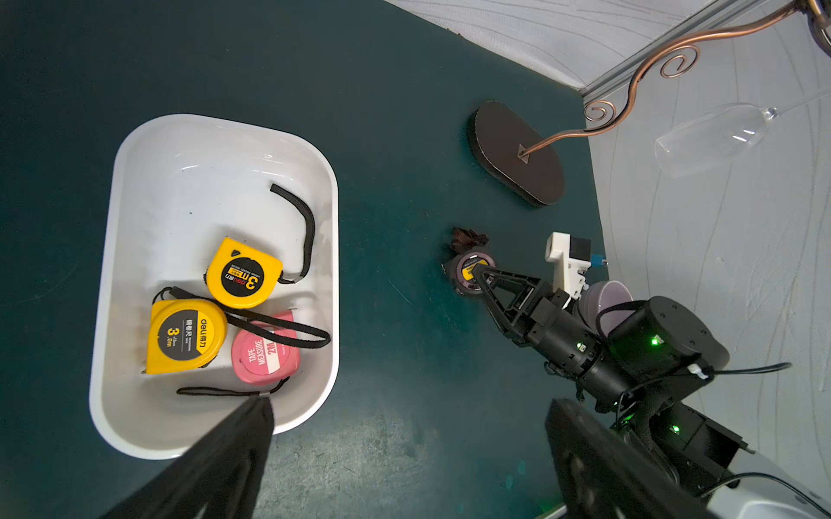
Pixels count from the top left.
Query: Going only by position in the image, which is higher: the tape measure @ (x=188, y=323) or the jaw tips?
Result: the tape measure @ (x=188, y=323)
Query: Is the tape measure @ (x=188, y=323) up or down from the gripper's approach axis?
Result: down
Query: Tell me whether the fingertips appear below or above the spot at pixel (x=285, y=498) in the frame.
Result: above
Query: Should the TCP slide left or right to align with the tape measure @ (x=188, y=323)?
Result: left
